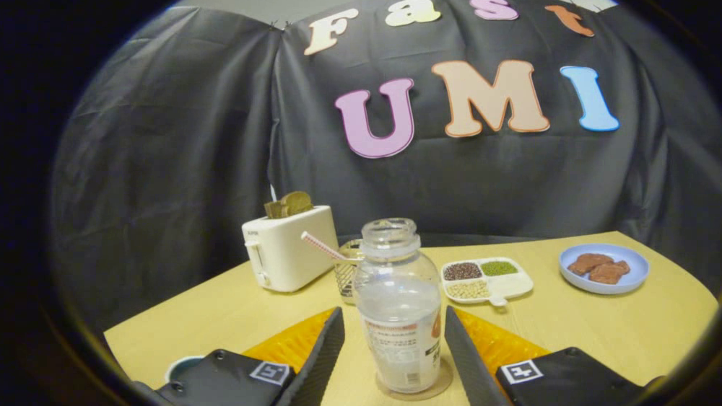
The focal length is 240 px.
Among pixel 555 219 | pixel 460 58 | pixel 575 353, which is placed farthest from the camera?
pixel 460 58

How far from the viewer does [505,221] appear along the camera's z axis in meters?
0.62

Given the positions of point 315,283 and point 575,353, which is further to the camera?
point 315,283

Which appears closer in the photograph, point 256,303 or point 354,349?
point 354,349

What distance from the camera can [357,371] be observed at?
0.660ft

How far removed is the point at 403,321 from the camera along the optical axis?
0.400ft

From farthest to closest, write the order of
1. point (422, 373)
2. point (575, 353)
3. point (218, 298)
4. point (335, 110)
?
point (335, 110) → point (218, 298) → point (422, 373) → point (575, 353)

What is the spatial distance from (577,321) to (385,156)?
75.5 centimetres

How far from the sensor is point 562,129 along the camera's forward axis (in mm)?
490

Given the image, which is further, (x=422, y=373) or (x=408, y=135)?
(x=408, y=135)

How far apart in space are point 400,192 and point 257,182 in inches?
24.83

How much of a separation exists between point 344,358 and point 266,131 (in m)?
1.09

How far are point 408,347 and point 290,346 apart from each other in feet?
0.27

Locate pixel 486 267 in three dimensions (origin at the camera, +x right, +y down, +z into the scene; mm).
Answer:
(225, 133, 370)

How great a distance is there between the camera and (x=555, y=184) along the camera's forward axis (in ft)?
1.73

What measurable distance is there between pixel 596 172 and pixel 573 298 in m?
0.53

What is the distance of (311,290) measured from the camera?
43.4 cm

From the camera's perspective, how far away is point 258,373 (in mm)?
59

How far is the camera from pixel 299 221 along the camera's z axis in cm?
47.4

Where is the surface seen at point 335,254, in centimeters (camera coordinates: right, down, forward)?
(-4.0, 8.7, 34.9)

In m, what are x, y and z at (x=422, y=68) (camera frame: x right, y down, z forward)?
(0.188, -0.556, 0.692)

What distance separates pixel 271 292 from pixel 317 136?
72.8cm

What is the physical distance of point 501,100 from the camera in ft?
1.90
